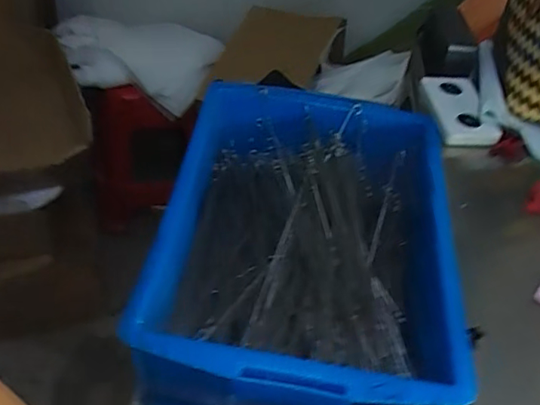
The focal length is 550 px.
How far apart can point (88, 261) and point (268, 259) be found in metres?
0.882

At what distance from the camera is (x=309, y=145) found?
0.731 meters

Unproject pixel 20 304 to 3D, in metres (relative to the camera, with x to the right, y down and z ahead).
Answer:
(-0.600, 0.245, 1.311)

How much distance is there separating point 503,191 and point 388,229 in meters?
0.199

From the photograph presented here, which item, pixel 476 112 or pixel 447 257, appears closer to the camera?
pixel 447 257

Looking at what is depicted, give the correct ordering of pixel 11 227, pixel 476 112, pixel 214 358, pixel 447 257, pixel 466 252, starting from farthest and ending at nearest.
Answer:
pixel 11 227 → pixel 466 252 → pixel 476 112 → pixel 447 257 → pixel 214 358

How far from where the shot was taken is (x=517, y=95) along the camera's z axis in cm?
77.9

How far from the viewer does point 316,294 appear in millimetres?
613

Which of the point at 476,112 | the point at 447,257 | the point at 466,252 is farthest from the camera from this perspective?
the point at 466,252

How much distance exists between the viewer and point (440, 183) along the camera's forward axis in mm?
616

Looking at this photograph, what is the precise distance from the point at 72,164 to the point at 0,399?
92.8 centimetres

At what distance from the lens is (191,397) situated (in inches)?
20.94

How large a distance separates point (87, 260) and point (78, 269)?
3.3 cm

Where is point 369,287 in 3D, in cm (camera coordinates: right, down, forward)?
(10.9, 9.4, 60.8)

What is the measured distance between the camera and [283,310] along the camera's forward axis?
0.609 meters

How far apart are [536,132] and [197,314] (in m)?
0.504

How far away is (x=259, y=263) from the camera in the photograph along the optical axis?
0.657m

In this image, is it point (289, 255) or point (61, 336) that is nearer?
point (289, 255)

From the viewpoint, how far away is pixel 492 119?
734 millimetres

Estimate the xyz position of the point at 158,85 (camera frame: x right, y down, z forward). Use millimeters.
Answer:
(-361, -376, 1763)

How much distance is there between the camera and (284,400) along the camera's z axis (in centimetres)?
46.2

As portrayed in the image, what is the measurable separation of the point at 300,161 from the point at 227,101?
128 millimetres

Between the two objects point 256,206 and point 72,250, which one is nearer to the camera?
point 256,206
